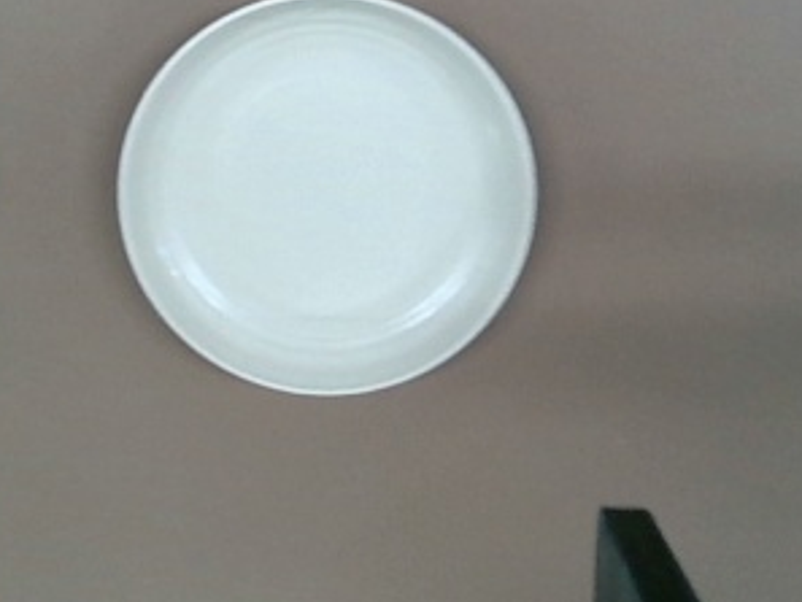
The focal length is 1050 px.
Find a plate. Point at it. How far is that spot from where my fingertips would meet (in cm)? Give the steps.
Where the fingertips would meet: pixel (297, 530), depth ~ 16.4 cm
Plate: pixel (333, 187), depth ~ 52.0 cm
Ahead = object depth - fingertip depth = 52.0 - 16.4 = 35.6 cm
Right of the fingertips ~ -0.5 cm
Down from the fingertips ~ -4.1 cm
Straight-line distance = sqrt(ahead**2 + right**2 + down**2) = sqrt(35.6**2 + (-0.5)**2 + (-4.1)**2) = 35.8 cm
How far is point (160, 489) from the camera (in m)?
0.551
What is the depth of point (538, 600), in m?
0.565
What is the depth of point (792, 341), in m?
0.541
